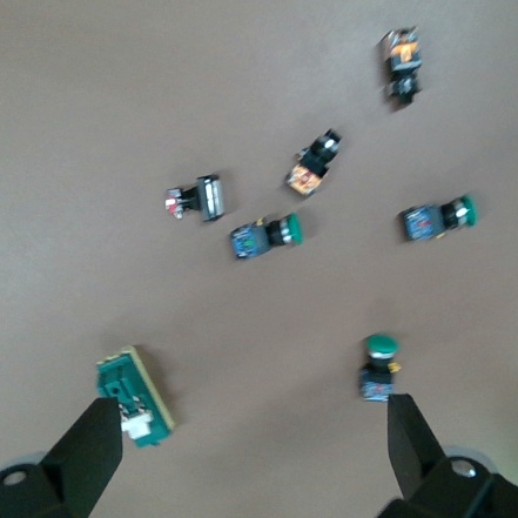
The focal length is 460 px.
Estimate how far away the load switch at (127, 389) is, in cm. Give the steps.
Actual size ≈ 12.5 cm
Opposite edges: (109, 356), (156, 444)
Size in the image = √((156 − 109)² + (444 − 356)²) = 100 px
Distance = focal length × actual size ÷ size in the image = 460 × 12.5 ÷ 100 = 57.5 cm
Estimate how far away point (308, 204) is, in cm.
53.8
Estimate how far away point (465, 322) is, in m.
0.57
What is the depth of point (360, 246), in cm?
54.8
